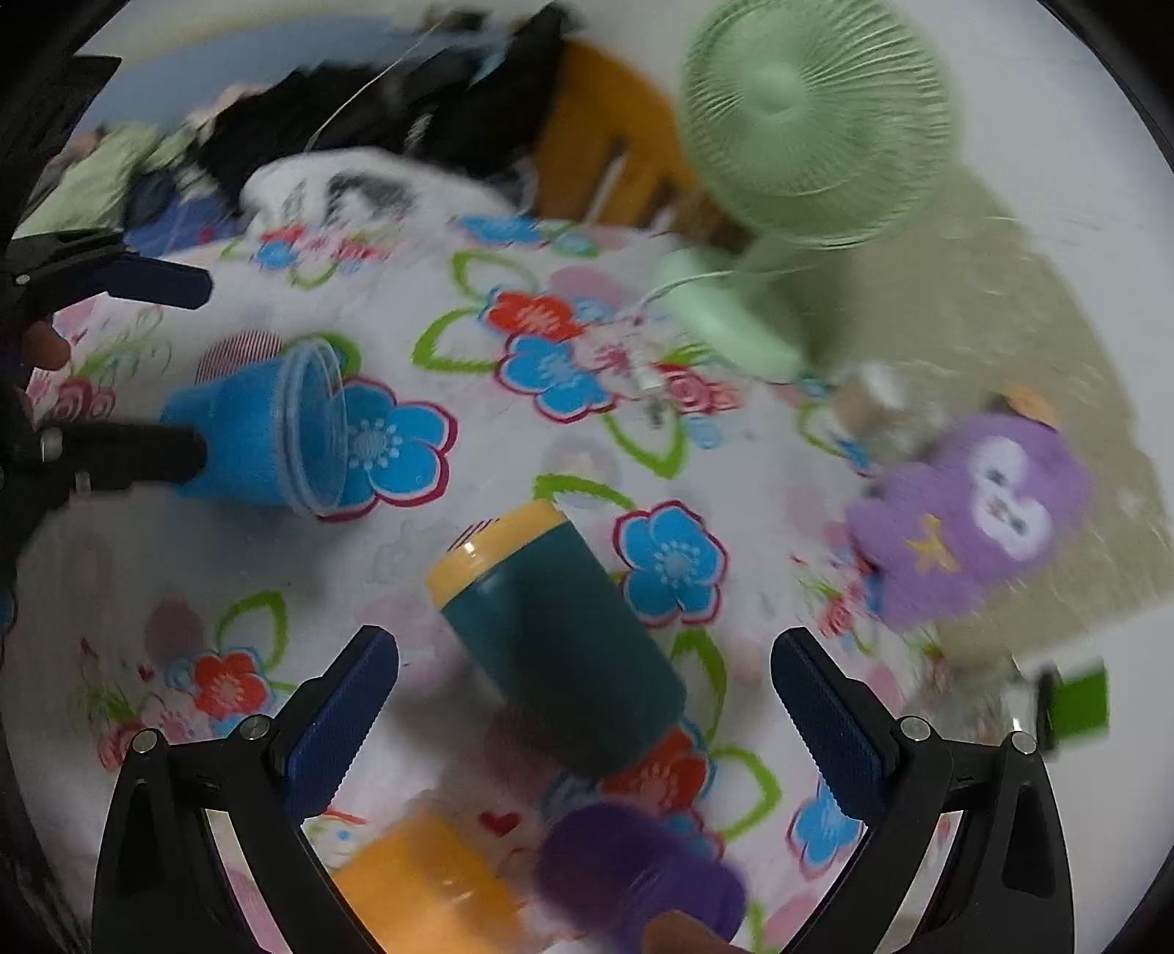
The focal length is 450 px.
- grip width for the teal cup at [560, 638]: 6.1 centimeters
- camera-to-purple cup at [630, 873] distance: 11.2 centimeters
